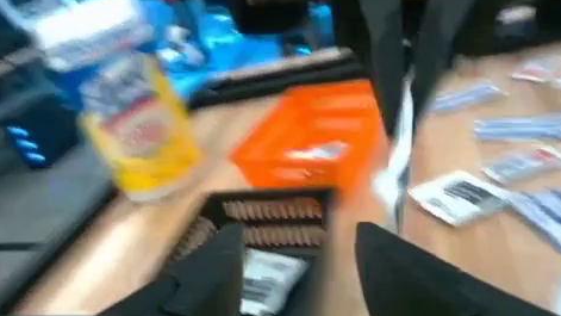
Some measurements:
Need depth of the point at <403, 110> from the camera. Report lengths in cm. 14.5
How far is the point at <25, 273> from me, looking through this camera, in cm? 36.2
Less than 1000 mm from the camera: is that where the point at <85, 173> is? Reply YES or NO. NO.
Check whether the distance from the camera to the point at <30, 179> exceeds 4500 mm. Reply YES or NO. NO.
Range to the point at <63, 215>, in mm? 2473
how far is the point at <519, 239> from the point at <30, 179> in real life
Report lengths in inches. 147.1
